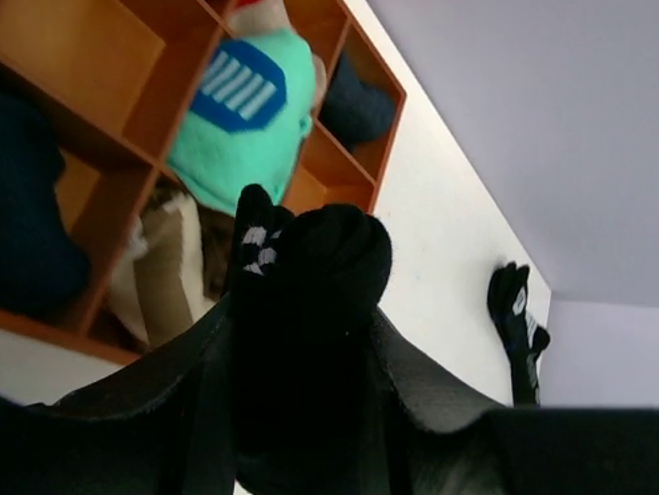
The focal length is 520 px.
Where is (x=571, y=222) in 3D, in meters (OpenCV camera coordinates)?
(0.334, -0.034, 0.718)

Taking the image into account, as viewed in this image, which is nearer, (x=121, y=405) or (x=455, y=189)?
(x=121, y=405)

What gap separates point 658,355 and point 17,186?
99.0 centimetres

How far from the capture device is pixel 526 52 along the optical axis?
46.2cm

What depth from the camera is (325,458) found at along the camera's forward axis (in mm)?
134

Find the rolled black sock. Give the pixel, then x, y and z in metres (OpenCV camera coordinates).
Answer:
(329, 268), at (0.000, 0.005, 0.125)

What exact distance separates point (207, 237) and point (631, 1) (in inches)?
14.11

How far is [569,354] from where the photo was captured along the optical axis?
37.86 inches

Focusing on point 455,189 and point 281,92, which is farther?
point 455,189

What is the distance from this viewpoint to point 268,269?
127 mm

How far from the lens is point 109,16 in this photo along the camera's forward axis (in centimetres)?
25.9

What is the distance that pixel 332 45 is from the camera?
1.117 feet

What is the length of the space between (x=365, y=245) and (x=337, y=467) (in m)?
0.06

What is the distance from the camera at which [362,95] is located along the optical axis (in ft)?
1.21

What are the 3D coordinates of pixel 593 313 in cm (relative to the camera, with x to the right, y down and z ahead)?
(49.2, 12.3, 97.2)

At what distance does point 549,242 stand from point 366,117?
52.7 centimetres

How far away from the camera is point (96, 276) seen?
0.22 m

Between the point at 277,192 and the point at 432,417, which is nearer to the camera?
the point at 432,417
